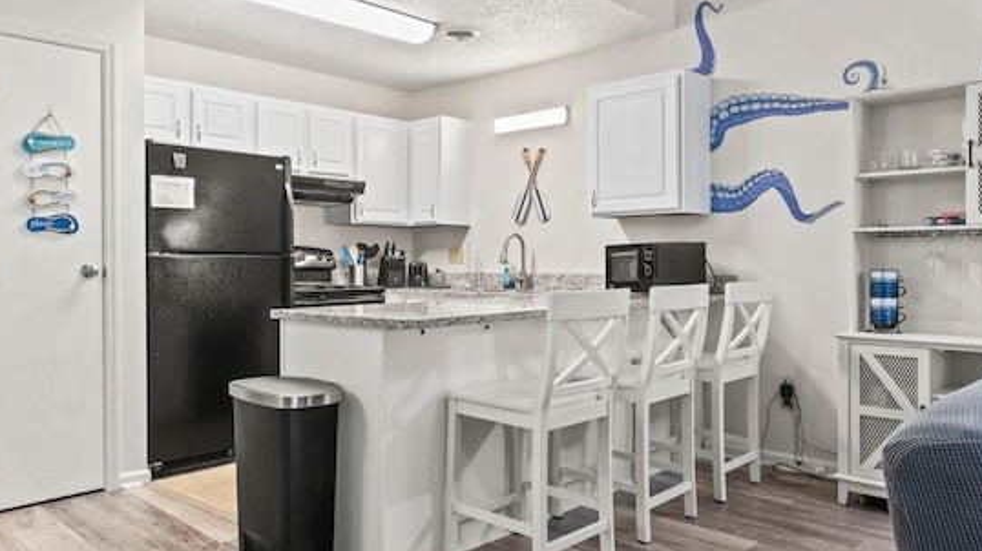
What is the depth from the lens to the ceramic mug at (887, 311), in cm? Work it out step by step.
Edge pixels: (868, 314), (902, 314)
True size across the line of sight ≈ 15.6 cm
Apparent size = 902 - 868 = 34 px
Focal length ≈ 760 px
Distance from the camera = focal length * true size / apparent size = 760 * 15.6 / 34 = 348.7 cm
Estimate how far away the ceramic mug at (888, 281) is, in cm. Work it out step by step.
Edge pixels: (867, 283), (902, 283)
True size across the line of sight ≈ 15.8 cm
Apparent size = 902 - 867 = 35 px
Distance from the camera = focal length * true size / apparent size = 760 * 15.8 / 35 = 343.1 cm
